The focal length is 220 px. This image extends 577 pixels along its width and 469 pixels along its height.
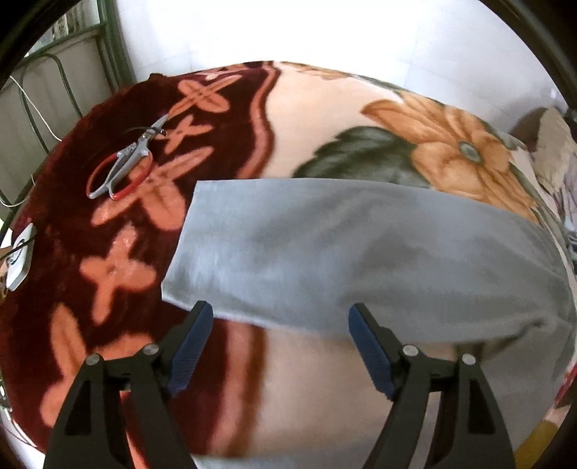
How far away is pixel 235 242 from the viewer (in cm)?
18.4

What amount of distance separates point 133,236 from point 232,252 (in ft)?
0.37

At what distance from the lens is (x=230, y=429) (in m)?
0.11

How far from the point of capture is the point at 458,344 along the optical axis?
0.13 metres

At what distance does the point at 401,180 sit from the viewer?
246 millimetres

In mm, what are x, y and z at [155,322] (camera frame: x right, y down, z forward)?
(-98, 60, 149)

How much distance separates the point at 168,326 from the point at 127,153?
27.5 cm

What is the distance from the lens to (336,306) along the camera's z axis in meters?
0.16

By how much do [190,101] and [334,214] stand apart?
361 millimetres

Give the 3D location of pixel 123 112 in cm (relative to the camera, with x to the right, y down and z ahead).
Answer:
(-31.6, -27.1, 30.1)

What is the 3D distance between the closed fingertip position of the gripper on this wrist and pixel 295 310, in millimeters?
30

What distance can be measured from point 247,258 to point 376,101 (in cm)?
41.3

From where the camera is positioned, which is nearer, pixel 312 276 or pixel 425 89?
pixel 312 276

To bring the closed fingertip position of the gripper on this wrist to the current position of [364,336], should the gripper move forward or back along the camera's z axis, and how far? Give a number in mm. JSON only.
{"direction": "back", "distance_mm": 39}

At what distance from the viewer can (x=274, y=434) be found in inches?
4.24

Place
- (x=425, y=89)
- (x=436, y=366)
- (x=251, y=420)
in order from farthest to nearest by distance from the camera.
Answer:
(x=425, y=89)
(x=251, y=420)
(x=436, y=366)

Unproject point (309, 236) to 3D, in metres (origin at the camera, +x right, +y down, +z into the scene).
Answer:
(0.025, -0.008, 0.187)

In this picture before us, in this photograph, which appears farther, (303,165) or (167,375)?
(303,165)

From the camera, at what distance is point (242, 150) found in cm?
26.4

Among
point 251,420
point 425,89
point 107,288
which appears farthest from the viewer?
point 425,89

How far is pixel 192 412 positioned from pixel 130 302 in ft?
0.34

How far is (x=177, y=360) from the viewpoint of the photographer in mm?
70

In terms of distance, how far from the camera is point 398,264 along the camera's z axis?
169mm

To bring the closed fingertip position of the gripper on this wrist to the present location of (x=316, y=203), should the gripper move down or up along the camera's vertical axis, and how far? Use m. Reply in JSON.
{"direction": "up", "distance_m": 0.075}

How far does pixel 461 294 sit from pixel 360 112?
13.32 inches

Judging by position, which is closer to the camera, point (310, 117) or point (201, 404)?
point (201, 404)

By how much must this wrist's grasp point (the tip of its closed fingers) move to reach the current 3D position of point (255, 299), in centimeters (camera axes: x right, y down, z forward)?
(-1.8, 0.5, 2.9)
